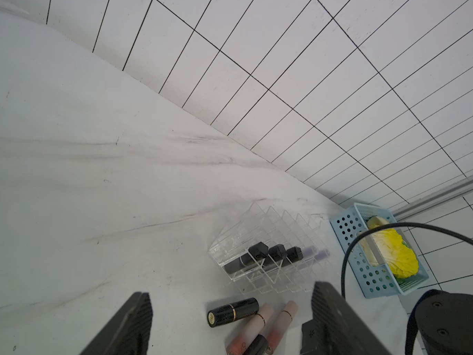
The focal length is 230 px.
The organizer at 270,227 lies ahead of the gripper tips, along the gripper axis, by 0.302 m.
The left/right gap between the gripper fingers and the organizer at 270,227 measures 0.103 m to the right.
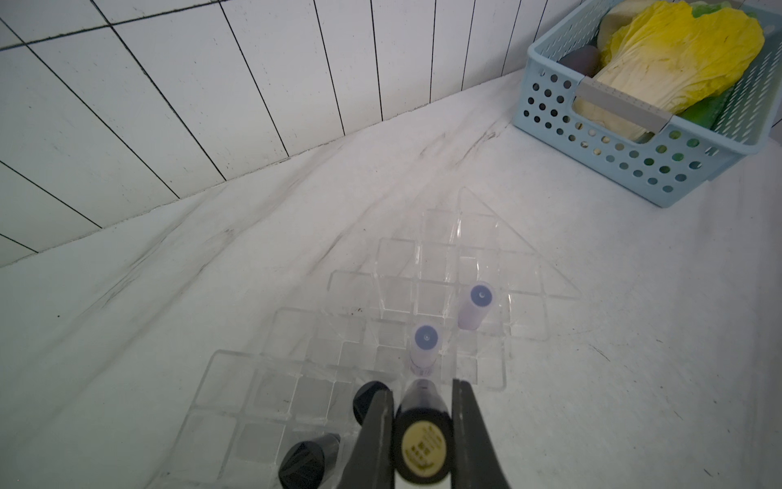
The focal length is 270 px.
The light-blue basket at 688,153 lies ahead of the gripper tips, along the gripper axis, by 0.178 m.
The left/right gap between the gripper fingers and the light-blue basket at 688,153 measures 0.241 m to the right.
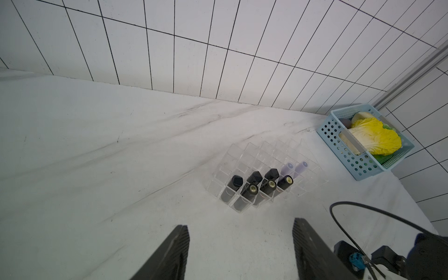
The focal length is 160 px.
The organizer at 241,161 lies ahead of the gripper tips, along the gripper axis, by 0.252 m.
The left/right gap between the gripper fingers and the organizer at 241,161 measures 0.024 m to the right.
